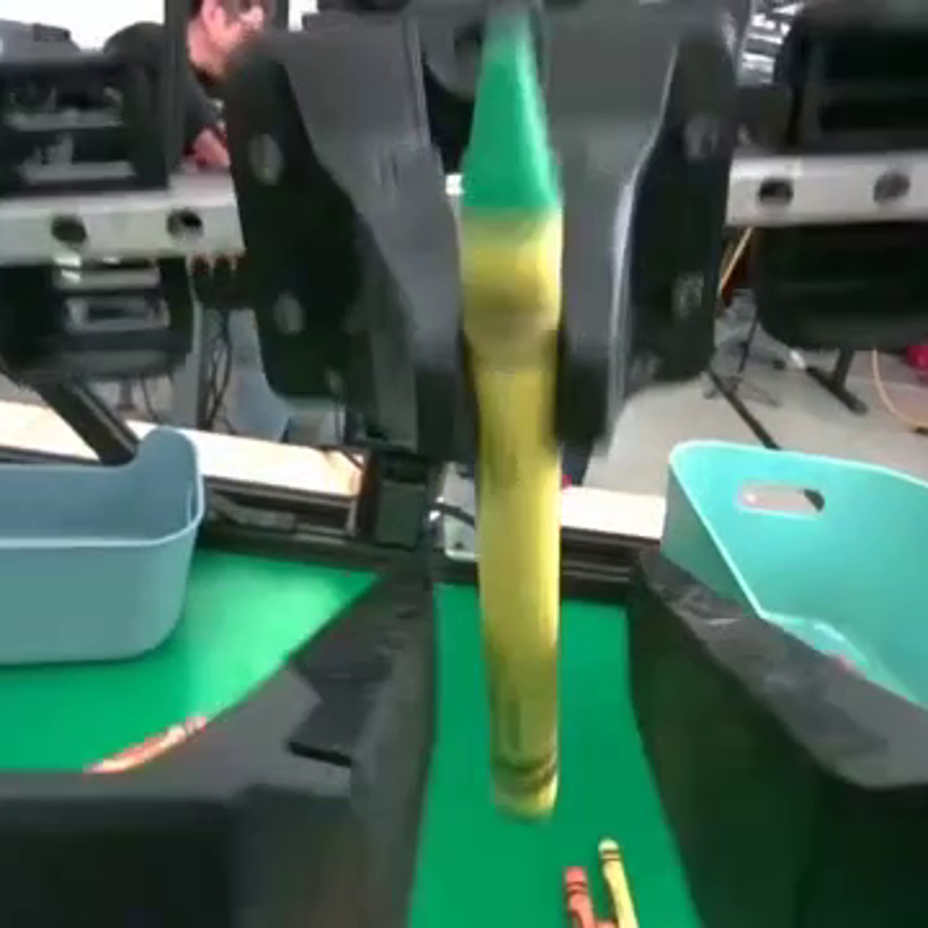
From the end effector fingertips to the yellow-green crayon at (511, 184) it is 6 cm.
